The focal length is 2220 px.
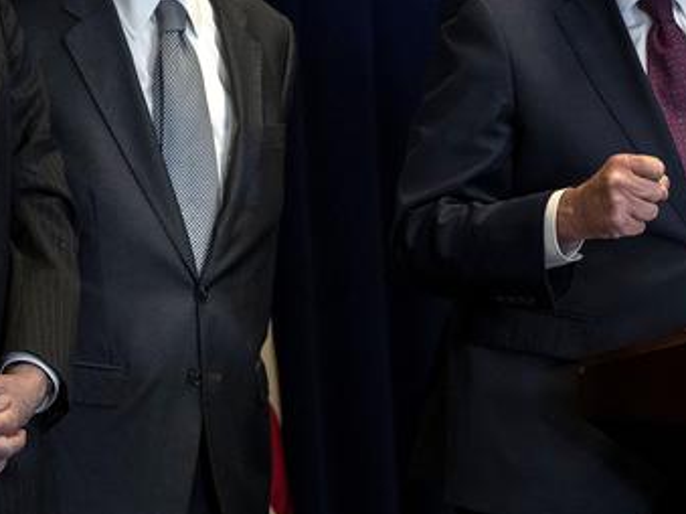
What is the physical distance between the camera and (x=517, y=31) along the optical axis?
320 centimetres

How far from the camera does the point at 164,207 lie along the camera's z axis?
3.27 metres

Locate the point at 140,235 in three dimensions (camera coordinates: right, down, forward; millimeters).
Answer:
(-295, -31, 3255)

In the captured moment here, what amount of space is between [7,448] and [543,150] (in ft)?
2.85

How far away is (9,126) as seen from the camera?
3.13 metres

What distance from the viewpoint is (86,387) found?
3.21 meters

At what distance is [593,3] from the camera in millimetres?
3228

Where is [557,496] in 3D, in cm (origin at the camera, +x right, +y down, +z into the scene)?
(30, 33, 308)

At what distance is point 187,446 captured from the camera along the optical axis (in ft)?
10.6

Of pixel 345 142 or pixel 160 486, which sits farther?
pixel 345 142

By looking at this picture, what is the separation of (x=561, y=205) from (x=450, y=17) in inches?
19.3

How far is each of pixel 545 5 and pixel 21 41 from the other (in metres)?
0.76

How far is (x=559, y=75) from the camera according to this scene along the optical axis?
318cm

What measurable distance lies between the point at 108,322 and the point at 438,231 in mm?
504

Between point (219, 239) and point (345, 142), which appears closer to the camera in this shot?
point (219, 239)

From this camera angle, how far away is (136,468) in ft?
10.5

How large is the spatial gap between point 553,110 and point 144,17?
0.67 m

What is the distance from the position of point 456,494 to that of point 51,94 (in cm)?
84

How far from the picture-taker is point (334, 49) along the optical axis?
429cm

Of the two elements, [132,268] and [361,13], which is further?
[361,13]

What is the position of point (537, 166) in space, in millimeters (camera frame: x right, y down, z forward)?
(281, -130, 3203)
